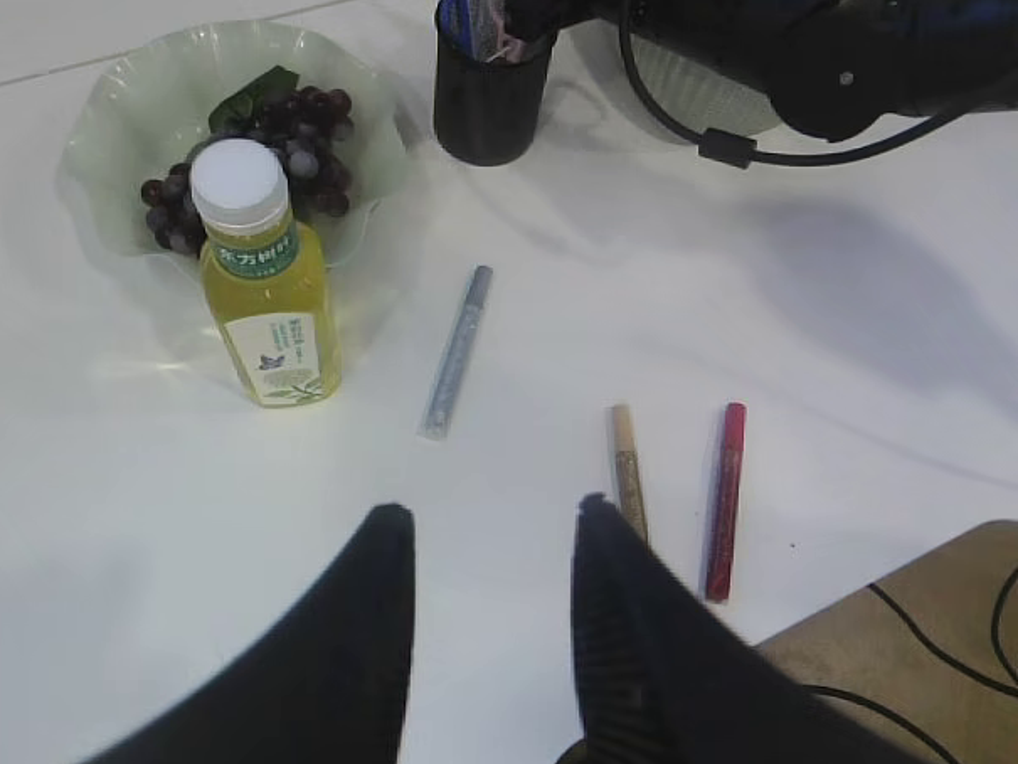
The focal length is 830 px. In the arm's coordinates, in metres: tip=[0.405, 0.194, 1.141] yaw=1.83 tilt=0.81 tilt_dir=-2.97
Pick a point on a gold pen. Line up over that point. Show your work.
Gold pen: at (630, 473)
Spot straight below the gripper: (421, 690)
Gap right in the picture ≈ 0.125 m
Gap up in the picture ≈ 0.125 m
Picture right, in the arm's axes = (cos(yaw), sin(yaw)) = (cos(1.83), sin(1.83)) = (-0.256, 0.967)
Picture up, in the arm's axes = (-sin(yaw), cos(yaw)) = (-0.967, -0.256)
Move = gap right × picture right + gap up × picture up = 0.125 × (-0.256, 0.967) + 0.125 × (-0.967, -0.256) = (-0.153, 0.089) m
New position = tip + move = (0.405, 0.194) + (-0.153, 0.089) = (0.252, 0.283) m
Length of the move = √((-0.153)² + 0.089²) = 0.177 m
Already lined up (within 0.02 m)? 0.177 ≥ 0.02, so no
